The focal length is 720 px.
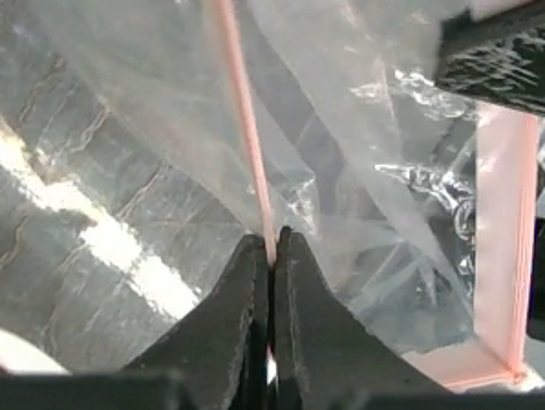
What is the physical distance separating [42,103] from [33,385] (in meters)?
0.315

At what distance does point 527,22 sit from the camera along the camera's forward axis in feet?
0.465

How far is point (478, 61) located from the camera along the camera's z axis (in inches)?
5.91

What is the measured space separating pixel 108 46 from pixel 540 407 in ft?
1.099

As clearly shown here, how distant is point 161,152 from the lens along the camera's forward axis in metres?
0.367

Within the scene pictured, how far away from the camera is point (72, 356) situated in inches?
13.87

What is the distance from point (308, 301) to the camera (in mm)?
105

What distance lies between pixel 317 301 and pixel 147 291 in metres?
0.277

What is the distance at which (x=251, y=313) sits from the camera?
3.96 inches

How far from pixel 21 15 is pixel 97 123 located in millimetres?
61

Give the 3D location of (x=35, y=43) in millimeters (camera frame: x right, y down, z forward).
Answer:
(-108, -74, 325)

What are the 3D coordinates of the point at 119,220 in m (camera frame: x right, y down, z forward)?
(-0.076, 0.007, 0.359)

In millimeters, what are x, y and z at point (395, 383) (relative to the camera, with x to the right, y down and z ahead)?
(13, 19, 77)

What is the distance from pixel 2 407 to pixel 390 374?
0.053 metres

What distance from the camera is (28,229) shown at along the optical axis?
0.333m

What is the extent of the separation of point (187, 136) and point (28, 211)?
0.291 feet

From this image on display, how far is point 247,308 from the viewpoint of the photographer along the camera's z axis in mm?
103

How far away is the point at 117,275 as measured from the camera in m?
0.361
